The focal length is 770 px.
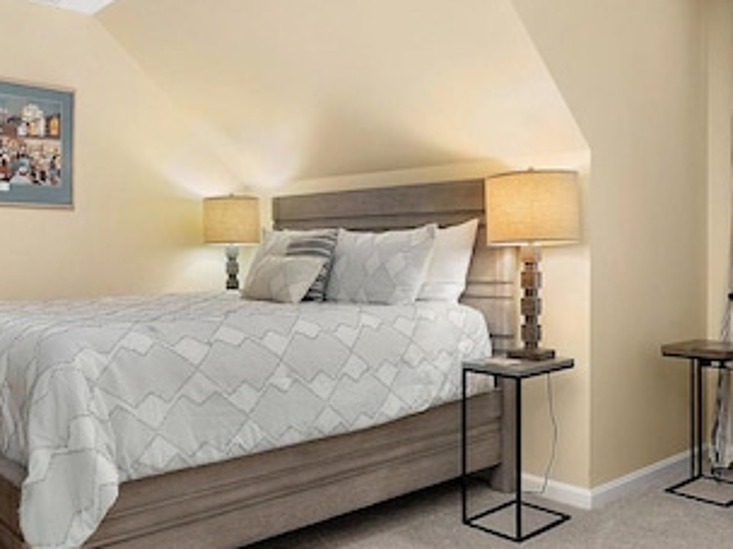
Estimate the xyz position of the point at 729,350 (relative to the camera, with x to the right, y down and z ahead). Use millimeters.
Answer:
(1624, 346, 3763)

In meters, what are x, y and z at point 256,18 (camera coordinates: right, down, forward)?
(-0.55, -1.27, 3.74)

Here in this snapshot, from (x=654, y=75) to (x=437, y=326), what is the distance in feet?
5.55

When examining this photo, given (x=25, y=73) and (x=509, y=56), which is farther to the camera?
(x=25, y=73)

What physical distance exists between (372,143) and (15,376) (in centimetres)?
248

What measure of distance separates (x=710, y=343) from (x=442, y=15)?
207 centimetres

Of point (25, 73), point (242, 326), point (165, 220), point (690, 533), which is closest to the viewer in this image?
point (242, 326)

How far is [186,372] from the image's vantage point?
92.7 inches

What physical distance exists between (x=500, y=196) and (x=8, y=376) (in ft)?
6.86

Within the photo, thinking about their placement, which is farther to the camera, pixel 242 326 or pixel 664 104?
pixel 664 104

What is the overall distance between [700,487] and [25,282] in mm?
3543

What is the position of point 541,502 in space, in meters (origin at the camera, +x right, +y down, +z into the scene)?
(0.76, 1.02, 3.56)

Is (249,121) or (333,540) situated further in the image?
(249,121)

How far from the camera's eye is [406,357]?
3.13 metres

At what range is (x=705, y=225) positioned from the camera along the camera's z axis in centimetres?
435

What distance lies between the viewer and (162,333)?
2363 millimetres

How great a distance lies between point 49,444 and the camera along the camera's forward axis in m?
1.96

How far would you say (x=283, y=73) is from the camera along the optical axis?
4009mm

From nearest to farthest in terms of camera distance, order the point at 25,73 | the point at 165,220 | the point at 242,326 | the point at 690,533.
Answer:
1. the point at 242,326
2. the point at 690,533
3. the point at 25,73
4. the point at 165,220

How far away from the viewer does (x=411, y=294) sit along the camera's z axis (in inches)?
139

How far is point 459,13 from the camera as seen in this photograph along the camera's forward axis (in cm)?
325

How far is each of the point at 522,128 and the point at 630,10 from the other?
2.55 ft

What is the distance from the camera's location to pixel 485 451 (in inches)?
140
